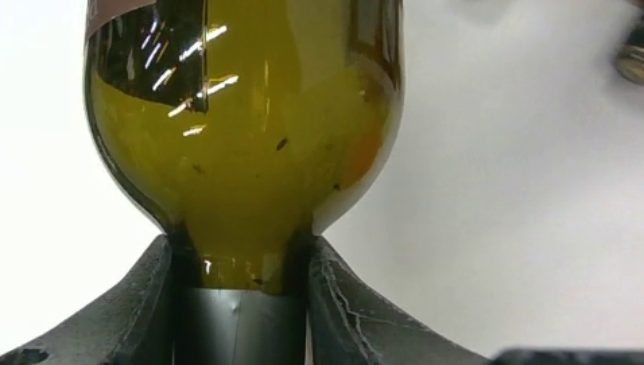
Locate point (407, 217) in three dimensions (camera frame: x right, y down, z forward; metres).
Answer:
(0.043, 0.018, 0.308)

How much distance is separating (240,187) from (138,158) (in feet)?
0.071

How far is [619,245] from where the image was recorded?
30.9cm

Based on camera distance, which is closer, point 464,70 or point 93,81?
point 93,81

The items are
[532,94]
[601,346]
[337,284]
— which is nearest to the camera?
[337,284]

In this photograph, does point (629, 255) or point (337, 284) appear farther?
point (629, 255)

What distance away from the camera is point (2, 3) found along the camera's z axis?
12.94 inches

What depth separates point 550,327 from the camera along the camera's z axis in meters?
0.298

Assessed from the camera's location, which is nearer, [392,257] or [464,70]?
[392,257]

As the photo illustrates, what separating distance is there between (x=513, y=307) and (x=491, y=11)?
0.161 meters

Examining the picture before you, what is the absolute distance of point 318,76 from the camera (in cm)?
11.3

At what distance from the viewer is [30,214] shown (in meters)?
0.301

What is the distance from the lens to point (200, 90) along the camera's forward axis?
107 millimetres

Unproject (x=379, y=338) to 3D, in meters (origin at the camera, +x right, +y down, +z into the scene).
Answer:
(0.008, 0.022, 0.082)

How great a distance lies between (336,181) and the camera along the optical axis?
120 millimetres

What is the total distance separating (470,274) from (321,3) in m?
0.219

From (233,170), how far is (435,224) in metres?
0.212

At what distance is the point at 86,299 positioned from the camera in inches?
11.52

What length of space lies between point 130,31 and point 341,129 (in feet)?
0.149

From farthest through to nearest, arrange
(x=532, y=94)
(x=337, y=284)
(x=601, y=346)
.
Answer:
(x=532, y=94), (x=601, y=346), (x=337, y=284)

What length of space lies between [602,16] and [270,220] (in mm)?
292

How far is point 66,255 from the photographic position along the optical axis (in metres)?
0.297

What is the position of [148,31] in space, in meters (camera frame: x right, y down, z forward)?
(-0.033, -0.029, 0.107)
